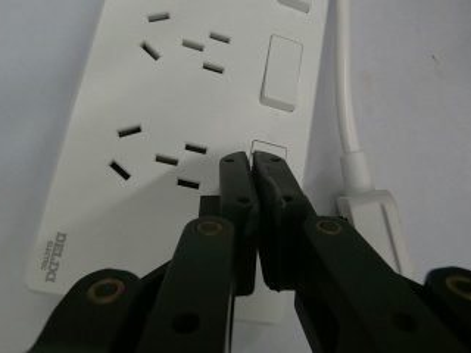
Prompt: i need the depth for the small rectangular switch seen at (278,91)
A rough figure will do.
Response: 5 in

